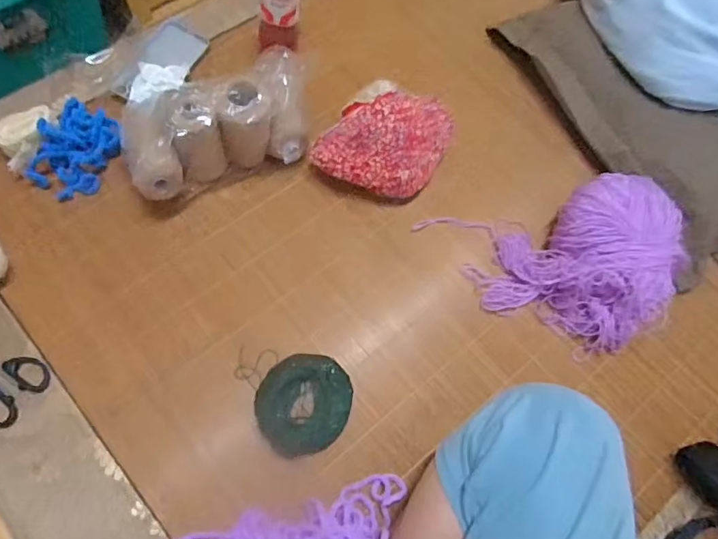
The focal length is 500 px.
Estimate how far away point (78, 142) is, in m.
0.606
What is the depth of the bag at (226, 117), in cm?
60.4
